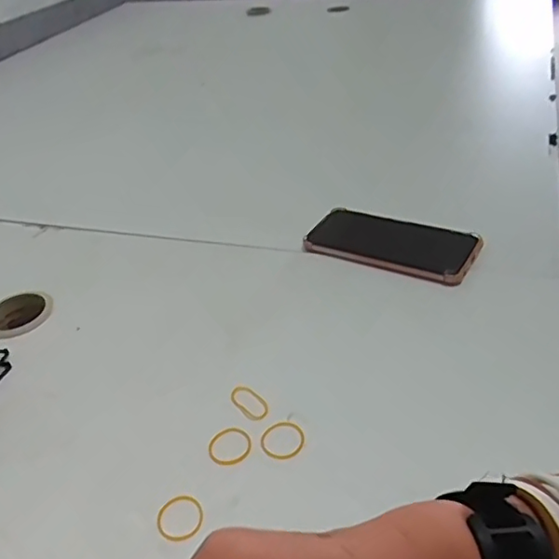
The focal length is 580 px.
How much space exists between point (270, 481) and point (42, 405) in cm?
20.4

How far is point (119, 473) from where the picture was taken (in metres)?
0.404

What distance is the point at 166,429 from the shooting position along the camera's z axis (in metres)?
0.434

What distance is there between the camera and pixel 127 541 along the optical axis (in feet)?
1.186

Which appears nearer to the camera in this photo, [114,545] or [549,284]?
[114,545]

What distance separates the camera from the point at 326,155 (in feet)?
5.006

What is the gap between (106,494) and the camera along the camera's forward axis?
15.43 inches

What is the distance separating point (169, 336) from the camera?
510mm

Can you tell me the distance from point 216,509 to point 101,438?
0.113m

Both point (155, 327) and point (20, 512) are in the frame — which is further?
point (155, 327)

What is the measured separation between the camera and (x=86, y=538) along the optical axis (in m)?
0.369

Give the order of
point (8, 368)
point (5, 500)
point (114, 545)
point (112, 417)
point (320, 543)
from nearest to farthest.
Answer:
point (320, 543), point (114, 545), point (5, 500), point (112, 417), point (8, 368)

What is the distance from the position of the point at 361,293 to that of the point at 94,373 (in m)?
0.256

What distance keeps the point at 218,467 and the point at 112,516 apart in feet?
0.244

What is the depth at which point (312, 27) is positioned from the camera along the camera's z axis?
1.599 metres

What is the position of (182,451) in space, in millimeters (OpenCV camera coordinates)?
(-69, 122, 413)

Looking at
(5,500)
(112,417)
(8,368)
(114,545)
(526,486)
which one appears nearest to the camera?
(526,486)

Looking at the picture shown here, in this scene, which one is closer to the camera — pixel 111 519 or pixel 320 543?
pixel 320 543

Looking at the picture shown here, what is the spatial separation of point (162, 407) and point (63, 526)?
11.0 cm

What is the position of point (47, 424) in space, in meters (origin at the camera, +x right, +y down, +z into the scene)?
(-0.180, 0.112, 0.450)

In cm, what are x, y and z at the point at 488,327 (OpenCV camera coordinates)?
(18.4, 4.2, 51.1)

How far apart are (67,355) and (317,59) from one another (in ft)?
4.478

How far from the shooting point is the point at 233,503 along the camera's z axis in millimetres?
376
